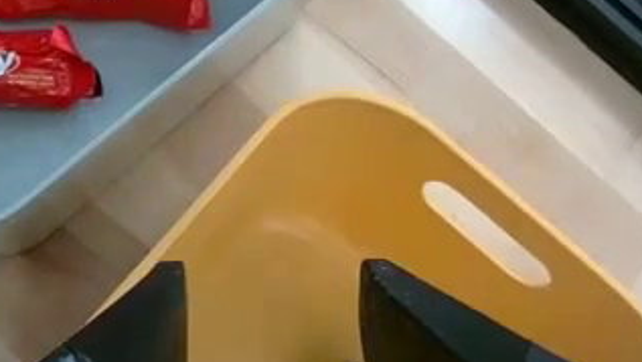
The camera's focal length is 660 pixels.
Quick sanity check: the spot at x=61, y=294 more than 51cm out from the camera? Answer yes or no.

No

closer one? the spot at x=221, y=53 / the spot at x=233, y=296

The spot at x=221, y=53 is closest.

How much more remote from the camera is the spot at x=169, y=146 than the spot at x=142, y=360? Report lengths in cm. A rough figure will do.

by 18cm

What's the distance to the spot at x=21, y=146 from the camera position? Report lengths in cm. A rough figure will do.

Depth: 23cm.

How far away from the viewer does the spot at x=272, y=340 sit? Report lengths in cm. A rough figure will do.

The spot at x=272, y=340 sits about 24cm away.

